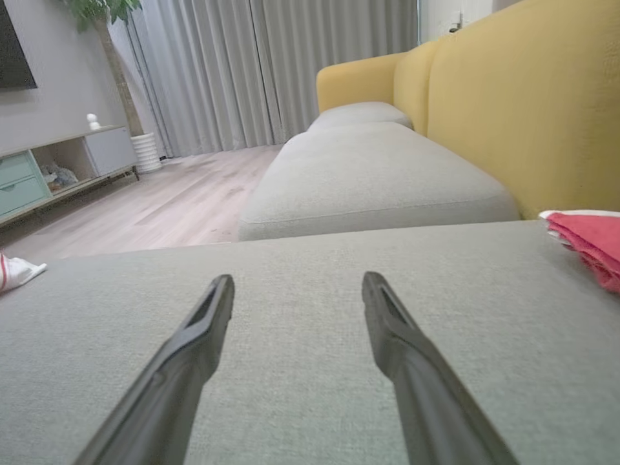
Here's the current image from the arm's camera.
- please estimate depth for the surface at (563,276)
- 0.28 meters
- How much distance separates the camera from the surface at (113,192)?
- 2.67 meters
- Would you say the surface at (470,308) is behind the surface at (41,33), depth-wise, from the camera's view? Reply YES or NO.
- NO
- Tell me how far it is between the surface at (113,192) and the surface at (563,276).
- 3.08 meters
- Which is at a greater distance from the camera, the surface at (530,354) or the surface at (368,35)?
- the surface at (368,35)
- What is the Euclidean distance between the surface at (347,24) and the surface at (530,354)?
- 3.71 meters
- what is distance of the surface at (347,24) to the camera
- 3.26 meters
